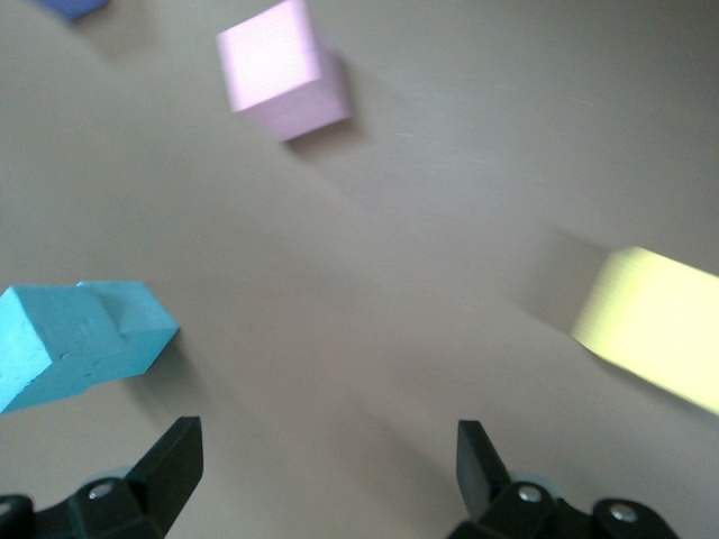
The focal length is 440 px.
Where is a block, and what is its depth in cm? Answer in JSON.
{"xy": [71, 339], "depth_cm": 29.2}
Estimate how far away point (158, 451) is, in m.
0.124
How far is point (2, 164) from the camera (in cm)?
46.6
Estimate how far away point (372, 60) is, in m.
0.336
